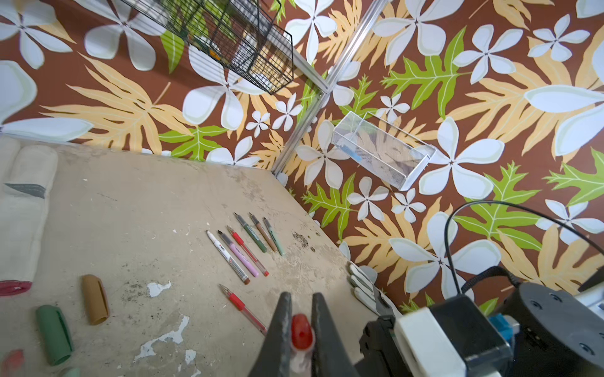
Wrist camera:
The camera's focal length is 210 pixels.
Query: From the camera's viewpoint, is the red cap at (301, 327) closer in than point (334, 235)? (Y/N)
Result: Y
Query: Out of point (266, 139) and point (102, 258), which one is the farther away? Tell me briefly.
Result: Point (266, 139) is further away.
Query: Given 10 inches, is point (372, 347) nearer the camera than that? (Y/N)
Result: Y
